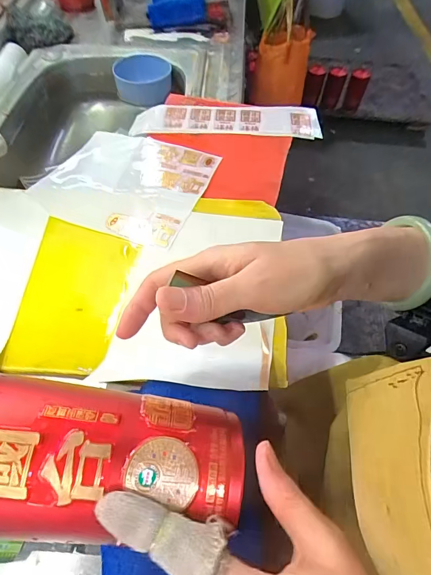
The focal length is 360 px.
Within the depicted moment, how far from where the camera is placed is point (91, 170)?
0.497m

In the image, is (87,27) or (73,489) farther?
(87,27)

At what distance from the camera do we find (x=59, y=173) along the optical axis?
19.32 inches

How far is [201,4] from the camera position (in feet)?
2.620

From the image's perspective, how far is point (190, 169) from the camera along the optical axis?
1.669 feet

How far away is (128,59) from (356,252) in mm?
699

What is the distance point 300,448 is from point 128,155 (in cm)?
45.3

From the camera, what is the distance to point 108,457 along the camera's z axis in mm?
186

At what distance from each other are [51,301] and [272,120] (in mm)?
431

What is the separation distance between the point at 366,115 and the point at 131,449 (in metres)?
2.257

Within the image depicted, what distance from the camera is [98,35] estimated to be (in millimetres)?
788

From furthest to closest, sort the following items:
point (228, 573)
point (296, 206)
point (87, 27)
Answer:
1. point (296, 206)
2. point (87, 27)
3. point (228, 573)

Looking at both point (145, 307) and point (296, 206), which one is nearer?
point (145, 307)

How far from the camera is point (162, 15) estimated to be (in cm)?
79.5

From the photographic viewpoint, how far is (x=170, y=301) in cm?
19.8

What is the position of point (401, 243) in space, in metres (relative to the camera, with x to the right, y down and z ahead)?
(0.131, -0.031, 0.252)

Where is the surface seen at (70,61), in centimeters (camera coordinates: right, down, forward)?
(-29.1, -45.4, 72.3)

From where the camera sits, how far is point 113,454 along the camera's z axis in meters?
0.188

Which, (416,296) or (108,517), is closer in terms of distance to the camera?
(108,517)

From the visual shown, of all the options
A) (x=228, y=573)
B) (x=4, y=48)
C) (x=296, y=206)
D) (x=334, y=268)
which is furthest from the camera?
(x=296, y=206)

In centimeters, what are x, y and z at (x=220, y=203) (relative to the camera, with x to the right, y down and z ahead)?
(0.7, -10.8, 46.2)

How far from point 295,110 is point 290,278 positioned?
499 mm

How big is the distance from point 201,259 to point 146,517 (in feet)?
0.475
